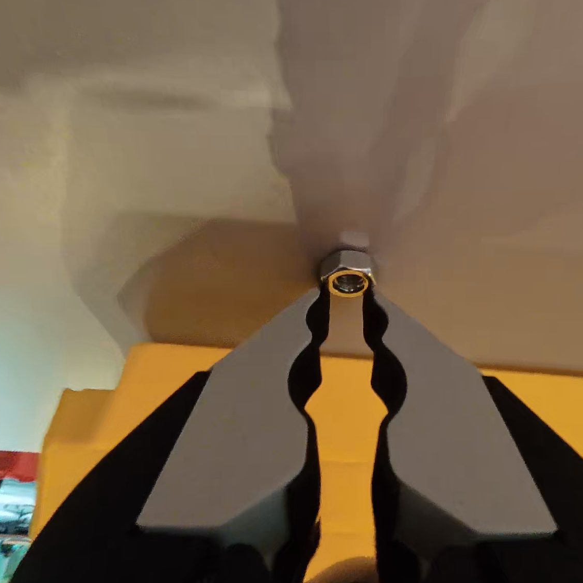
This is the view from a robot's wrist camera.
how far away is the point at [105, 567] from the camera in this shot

5.8 centimetres.

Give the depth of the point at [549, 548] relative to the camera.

5.3 centimetres.

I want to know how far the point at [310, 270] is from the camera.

14.7 centimetres.

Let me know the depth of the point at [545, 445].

6.9 centimetres.

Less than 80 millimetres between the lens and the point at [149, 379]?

No.

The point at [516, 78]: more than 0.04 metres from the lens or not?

Yes.

